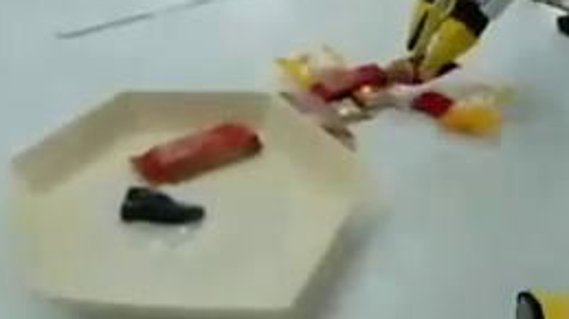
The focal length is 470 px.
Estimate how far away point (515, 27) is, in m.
0.599
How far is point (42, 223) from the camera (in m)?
0.255
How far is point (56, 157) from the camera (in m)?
0.296
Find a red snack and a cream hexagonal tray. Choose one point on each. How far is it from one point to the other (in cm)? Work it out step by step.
Red snack: at (179, 159), depth ~ 30.2 cm
Cream hexagonal tray: at (280, 203), depth ~ 28.2 cm
Gap in the image plane ~ 6.9 cm
Depth gap = 30.2 - 28.2 = 2.0 cm
Total distance = sqrt(gap in the image plane**2 + depth gap**2) = sqrt(6.9**2 + 2.0**2) = 7.2 cm
